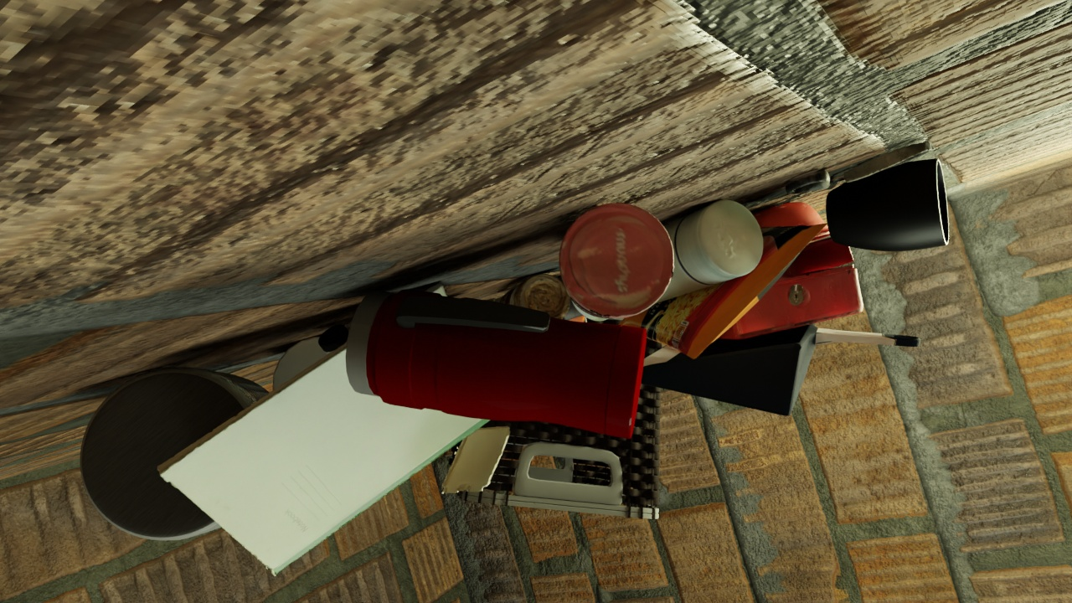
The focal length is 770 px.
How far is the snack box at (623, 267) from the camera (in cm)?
53.2
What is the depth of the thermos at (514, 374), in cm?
53.2
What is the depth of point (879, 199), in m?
0.72
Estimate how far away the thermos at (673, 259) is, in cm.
72.5
